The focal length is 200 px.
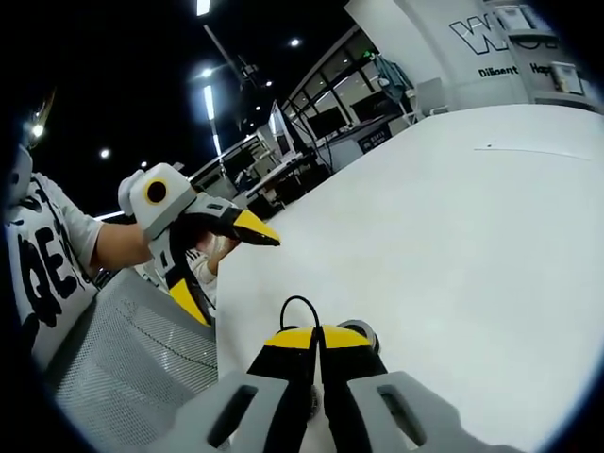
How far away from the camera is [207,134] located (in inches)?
145.62

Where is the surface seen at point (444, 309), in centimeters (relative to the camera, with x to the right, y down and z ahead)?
(10.3, 6.0, 12.0)

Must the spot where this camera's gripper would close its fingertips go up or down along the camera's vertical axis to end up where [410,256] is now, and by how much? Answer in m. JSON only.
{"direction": "up", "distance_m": 0.036}

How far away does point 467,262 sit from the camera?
13.6 centimetres

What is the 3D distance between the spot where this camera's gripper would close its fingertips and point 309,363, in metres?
0.059

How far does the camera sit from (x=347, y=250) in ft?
0.865

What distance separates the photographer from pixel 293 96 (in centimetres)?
410.2

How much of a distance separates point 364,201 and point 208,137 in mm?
4760

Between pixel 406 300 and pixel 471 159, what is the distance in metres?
0.303

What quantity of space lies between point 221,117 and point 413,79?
359.4 centimetres

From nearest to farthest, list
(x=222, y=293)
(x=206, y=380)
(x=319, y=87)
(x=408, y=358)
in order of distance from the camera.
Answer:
(x=408, y=358) → (x=206, y=380) → (x=222, y=293) → (x=319, y=87)

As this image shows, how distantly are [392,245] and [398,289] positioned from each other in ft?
0.220

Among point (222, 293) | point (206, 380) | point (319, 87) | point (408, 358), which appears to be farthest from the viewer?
point (319, 87)

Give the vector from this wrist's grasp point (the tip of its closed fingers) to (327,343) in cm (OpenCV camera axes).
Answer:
(0.4, -0.9, -4.2)

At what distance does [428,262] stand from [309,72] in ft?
15.012

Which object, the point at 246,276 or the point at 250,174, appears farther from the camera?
the point at 250,174

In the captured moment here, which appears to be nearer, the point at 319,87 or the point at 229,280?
the point at 229,280

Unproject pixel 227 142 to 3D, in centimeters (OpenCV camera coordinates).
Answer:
(-221.6, -234.9, 461.5)

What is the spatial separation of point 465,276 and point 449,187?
17.1 cm

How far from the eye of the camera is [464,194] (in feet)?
0.679

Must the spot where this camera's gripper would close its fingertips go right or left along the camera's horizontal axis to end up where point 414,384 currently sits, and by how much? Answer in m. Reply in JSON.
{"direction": "right", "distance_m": 0.030}

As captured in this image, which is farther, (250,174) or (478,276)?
(250,174)

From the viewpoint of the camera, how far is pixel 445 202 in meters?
0.220

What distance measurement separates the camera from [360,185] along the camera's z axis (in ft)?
1.484

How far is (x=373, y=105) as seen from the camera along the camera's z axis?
2510mm

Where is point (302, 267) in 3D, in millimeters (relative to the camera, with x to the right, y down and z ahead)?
(-13, 53, 288)

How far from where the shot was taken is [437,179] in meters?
0.277
